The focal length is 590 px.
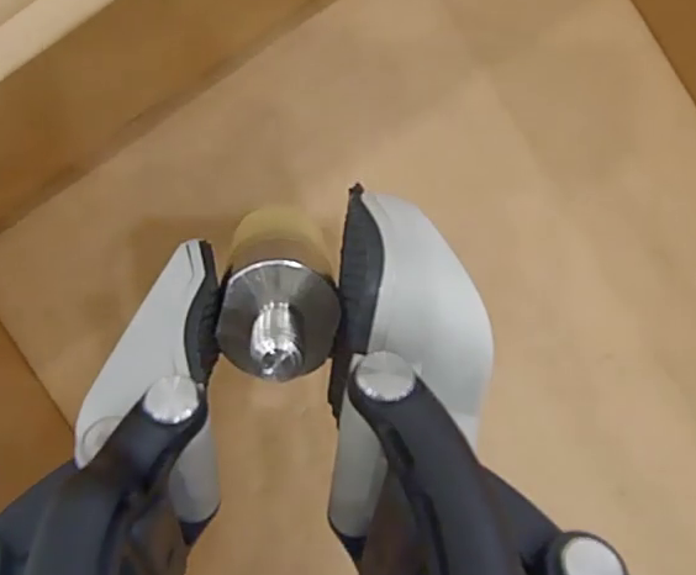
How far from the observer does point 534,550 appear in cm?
7.8

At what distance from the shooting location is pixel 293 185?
0.546 feet

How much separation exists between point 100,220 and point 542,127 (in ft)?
0.424

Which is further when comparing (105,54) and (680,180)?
(680,180)

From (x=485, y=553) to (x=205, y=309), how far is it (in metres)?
0.065

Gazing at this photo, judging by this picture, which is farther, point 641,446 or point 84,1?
point 641,446

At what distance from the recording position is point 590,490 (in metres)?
0.183

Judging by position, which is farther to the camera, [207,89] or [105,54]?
[207,89]

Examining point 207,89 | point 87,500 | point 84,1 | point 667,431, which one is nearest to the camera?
point 87,500

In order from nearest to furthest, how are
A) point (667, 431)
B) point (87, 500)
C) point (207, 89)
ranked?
point (87, 500)
point (207, 89)
point (667, 431)

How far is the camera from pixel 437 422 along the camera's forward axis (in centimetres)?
8.6

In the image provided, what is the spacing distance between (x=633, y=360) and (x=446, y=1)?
4.60 inches

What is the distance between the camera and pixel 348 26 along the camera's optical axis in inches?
6.28

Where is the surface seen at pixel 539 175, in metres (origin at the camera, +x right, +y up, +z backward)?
(0.054, 0.032, -0.169)

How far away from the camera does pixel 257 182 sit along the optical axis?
0.543 ft

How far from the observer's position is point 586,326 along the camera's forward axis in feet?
0.577

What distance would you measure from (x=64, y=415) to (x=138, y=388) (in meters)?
0.097

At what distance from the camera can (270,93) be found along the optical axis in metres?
0.162

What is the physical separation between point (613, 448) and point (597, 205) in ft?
0.238

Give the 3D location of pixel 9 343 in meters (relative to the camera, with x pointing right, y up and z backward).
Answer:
(-0.099, -0.016, -0.165)

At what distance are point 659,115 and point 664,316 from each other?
58 mm

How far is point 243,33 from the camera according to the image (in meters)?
0.145

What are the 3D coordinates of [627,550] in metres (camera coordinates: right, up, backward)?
(0.084, -0.080, -0.187)
